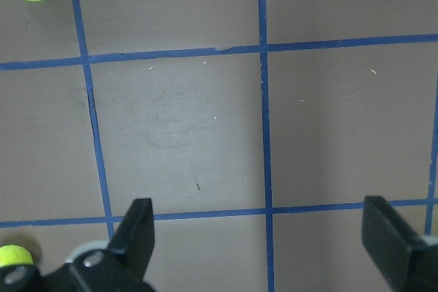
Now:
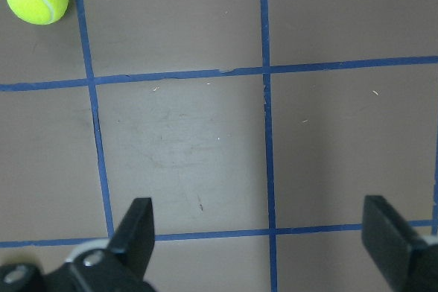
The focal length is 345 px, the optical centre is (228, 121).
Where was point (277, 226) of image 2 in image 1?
[273, 205]
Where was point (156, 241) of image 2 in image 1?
[153, 221]
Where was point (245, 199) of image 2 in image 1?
[242, 178]
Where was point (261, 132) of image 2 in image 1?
[258, 112]
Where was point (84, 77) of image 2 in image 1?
[78, 55]
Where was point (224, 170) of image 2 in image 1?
[221, 150]
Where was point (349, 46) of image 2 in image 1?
[348, 24]
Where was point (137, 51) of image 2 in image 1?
[132, 29]
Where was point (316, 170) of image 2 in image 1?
[313, 150]
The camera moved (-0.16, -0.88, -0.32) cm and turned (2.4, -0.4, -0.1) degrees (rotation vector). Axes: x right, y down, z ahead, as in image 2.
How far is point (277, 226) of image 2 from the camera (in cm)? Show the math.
Same point in image 1: (273, 205)
Lens distortion: small
With the camera's turn undone = (273, 205) rotated by (-2.4, 0.4, 0.1) degrees = (276, 221)
Parallax in y = 221 - 226 = -5 px, too small to triangulate
Depth by eye ~ 50.5 cm
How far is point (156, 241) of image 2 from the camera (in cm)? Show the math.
Same point in image 1: (153, 221)
Lens distortion: small
With the camera's turn undone = (153, 221) rotated by (-2.4, 0.4, 0.1) degrees = (154, 237)
Parallax in y = 237 - 241 = -4 px, too small to triangulate
Depth by eye ~ 51.1 cm
